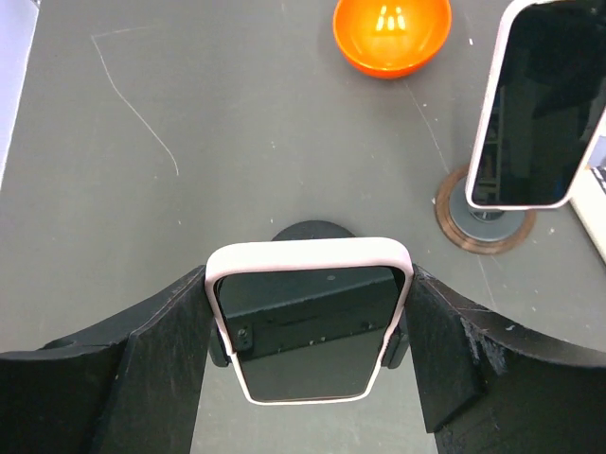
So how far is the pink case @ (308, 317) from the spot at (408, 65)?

29.0 centimeters

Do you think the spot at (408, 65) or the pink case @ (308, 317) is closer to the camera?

The pink case @ (308, 317)

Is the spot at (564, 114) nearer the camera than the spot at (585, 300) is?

Yes

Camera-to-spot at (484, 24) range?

40.6 centimeters

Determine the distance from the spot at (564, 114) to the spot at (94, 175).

46.9 centimeters

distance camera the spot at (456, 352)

9.1 centimeters

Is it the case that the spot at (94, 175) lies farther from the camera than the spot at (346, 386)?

Yes

